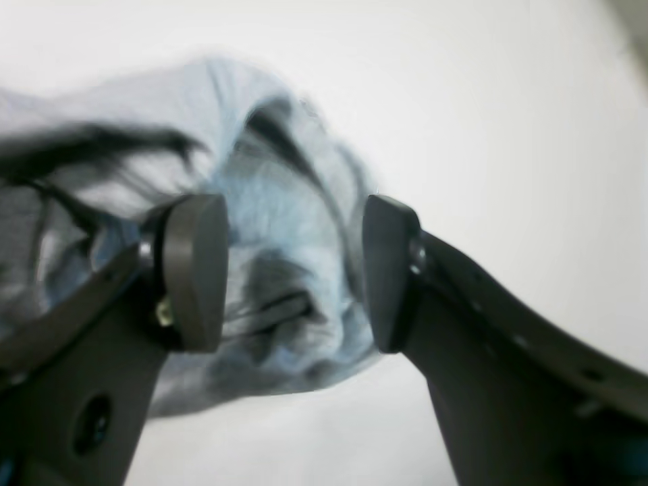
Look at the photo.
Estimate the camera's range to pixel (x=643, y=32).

465 mm

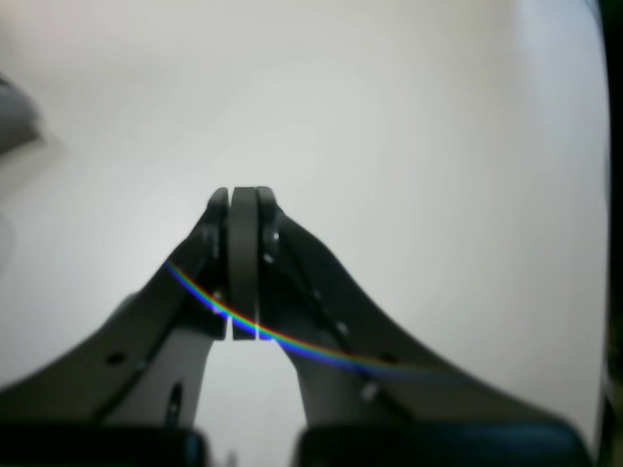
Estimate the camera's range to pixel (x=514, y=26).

495 mm

